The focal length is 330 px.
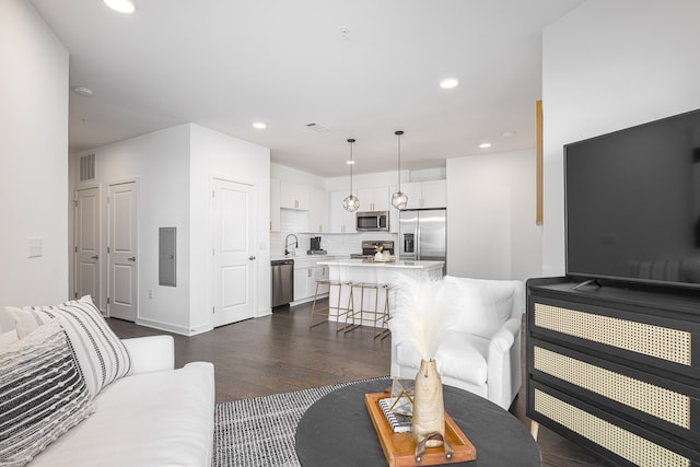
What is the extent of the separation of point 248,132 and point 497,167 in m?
4.05

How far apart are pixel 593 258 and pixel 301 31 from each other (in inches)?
93.4

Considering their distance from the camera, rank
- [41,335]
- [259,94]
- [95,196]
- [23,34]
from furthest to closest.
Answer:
[95,196], [259,94], [23,34], [41,335]

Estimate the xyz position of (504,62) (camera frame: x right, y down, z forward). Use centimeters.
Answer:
(130, -143, 277)

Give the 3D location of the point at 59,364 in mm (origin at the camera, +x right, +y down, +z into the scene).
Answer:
(-1137, 514, 1290)

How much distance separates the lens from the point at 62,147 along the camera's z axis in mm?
2471

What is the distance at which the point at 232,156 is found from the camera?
4.80 meters

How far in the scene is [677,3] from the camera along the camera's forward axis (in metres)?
1.67

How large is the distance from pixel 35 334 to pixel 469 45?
3.09 metres

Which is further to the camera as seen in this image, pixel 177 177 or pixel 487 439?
pixel 177 177

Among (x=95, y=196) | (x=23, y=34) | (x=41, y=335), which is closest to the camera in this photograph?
(x=41, y=335)

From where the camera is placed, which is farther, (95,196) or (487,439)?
(95,196)

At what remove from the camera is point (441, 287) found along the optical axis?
1105 millimetres

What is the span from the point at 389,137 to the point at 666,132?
3.52 m

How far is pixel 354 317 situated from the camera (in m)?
4.79

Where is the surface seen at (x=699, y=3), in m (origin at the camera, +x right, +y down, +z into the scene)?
(1.69, -1.11, 1.59)

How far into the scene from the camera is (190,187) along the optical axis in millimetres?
4211

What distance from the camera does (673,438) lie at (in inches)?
50.9

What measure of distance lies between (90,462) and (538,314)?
207cm

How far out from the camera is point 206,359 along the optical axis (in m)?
3.34

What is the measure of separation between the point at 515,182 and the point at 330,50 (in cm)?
411

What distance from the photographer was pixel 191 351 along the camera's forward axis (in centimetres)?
358

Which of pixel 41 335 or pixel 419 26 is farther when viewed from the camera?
pixel 419 26
